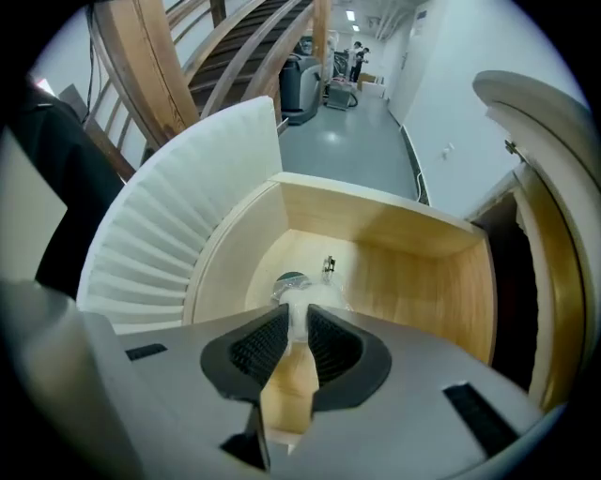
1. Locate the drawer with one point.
column 394, row 281
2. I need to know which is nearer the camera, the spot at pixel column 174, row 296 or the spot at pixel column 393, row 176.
spot at pixel column 174, row 296
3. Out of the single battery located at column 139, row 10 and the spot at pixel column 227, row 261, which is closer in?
not in this picture
